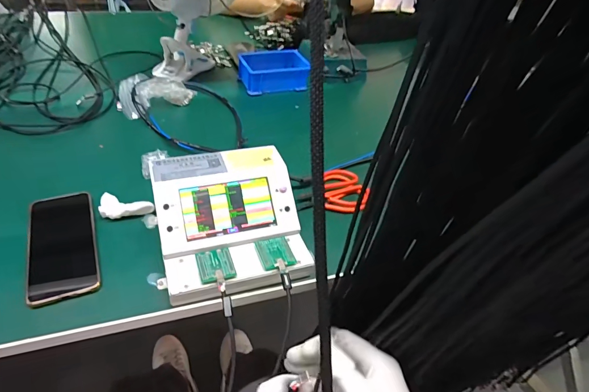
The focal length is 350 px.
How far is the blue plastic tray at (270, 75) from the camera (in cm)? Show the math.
Opposite edges: (238, 75), (310, 67)
Physical size: about 16.2 cm
Size in pixels = sqrt((310 - 238)^2 + (75 - 67)^2) = 72 px
Distance from the camera = focal length * physical size / size in pixels = 350 * 16.2 / 72 = 78.8 cm
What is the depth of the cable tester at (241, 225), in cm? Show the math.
Opposite edges: (159, 238), (297, 208)
Physical size: about 17.4 cm
Size in pixels = sqrt((297 - 159)^2 + (238 - 208)^2) = 141 px
Distance from the camera = focal length * physical size / size in pixels = 350 * 17.4 / 141 = 43.2 cm
